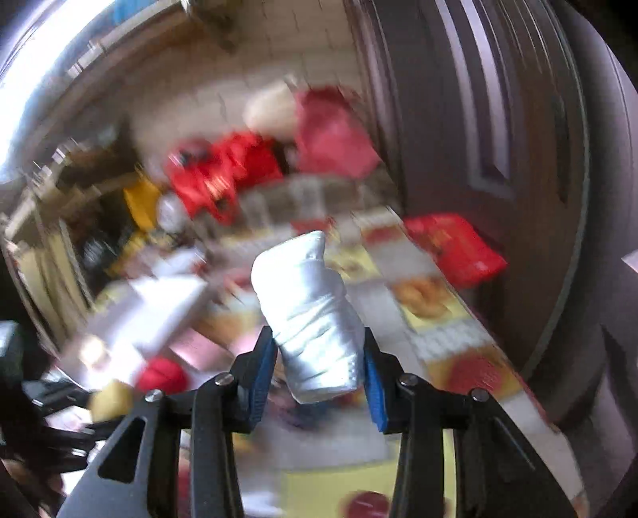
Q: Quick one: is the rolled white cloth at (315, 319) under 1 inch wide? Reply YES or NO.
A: NO
